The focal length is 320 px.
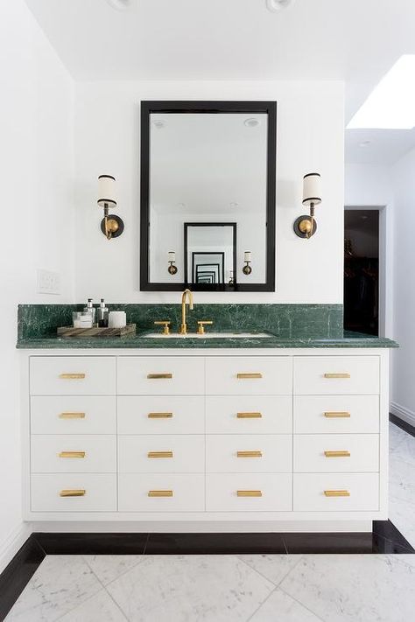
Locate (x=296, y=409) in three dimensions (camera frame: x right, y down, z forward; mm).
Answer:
(428, 477, 1525)

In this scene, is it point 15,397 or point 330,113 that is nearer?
point 15,397

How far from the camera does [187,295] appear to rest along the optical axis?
6.64 feet

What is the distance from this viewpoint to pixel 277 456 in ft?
5.00

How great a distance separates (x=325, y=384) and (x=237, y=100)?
1873 millimetres

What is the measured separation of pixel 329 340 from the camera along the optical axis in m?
1.55

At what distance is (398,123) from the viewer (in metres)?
2.62

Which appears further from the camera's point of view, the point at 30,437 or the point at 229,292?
the point at 229,292

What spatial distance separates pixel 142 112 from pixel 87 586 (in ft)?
8.36

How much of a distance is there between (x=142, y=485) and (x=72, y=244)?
1519mm

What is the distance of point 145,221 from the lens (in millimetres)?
2078

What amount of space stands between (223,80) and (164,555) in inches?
107

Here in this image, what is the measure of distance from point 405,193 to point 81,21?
3006mm

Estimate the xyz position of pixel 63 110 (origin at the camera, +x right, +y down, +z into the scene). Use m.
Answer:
(-0.89, -1.24, 1.95)

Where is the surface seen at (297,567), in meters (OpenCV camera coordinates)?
(0.40, 1.13, 1.40)

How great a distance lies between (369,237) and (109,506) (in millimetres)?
4919

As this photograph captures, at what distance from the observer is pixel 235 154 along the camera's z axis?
2.09 m

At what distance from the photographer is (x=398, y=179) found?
3.20 metres

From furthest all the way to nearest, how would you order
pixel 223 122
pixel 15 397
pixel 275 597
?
pixel 223 122 → pixel 15 397 → pixel 275 597

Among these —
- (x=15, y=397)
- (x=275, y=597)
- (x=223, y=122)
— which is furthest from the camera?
(x=223, y=122)

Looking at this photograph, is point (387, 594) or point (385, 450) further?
point (385, 450)

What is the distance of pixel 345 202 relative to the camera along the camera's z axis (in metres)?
3.28

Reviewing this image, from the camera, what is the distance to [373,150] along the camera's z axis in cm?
299
